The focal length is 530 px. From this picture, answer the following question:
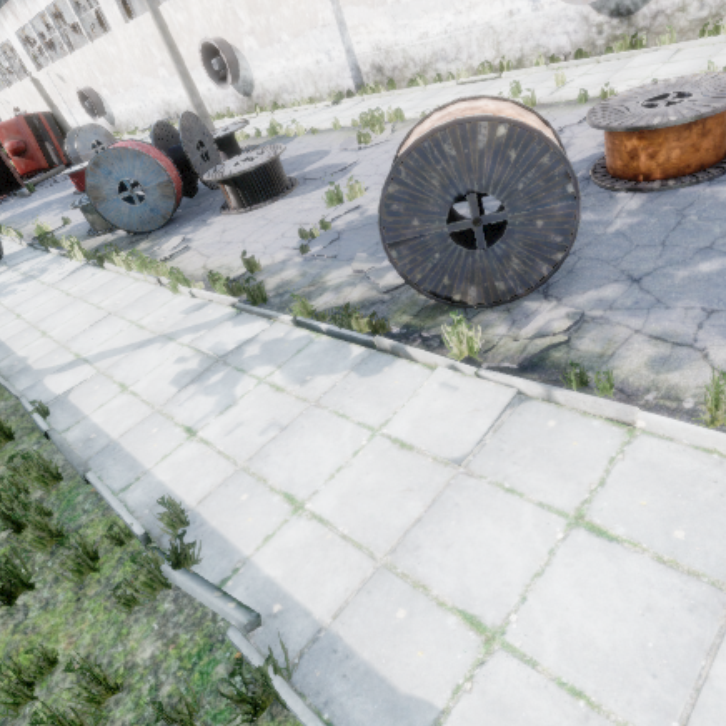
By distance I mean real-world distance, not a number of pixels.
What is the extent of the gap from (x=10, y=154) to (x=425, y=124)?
1331 inches

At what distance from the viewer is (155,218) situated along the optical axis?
13.8 m

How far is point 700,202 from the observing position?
656 centimetres

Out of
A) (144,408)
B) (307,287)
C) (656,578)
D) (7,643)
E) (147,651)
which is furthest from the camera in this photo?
(307,287)

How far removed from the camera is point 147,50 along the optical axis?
30.0 m

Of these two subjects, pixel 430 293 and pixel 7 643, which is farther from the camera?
pixel 430 293

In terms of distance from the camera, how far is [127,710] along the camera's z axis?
11.9ft

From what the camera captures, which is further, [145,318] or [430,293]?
[145,318]

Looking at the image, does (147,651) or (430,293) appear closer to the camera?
(147,651)

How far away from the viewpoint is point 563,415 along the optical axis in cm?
446

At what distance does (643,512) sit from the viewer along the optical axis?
11.6ft

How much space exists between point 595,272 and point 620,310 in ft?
2.86

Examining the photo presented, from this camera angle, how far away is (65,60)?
37.9 m

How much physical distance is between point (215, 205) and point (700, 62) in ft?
38.2

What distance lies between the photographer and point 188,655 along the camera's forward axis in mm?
3808

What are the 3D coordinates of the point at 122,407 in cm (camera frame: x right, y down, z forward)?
(-310, 59, 706)

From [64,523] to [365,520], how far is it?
3.29m

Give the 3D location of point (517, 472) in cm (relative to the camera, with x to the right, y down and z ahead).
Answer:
(123, 87, 415)

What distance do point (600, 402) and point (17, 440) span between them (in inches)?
283

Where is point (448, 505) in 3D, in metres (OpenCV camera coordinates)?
(0.68, 1.12, 4.11)

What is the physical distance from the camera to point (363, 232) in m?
9.36

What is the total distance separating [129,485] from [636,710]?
4.90 m

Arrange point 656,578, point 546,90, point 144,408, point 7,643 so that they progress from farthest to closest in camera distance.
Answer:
point 546,90 > point 144,408 > point 7,643 > point 656,578
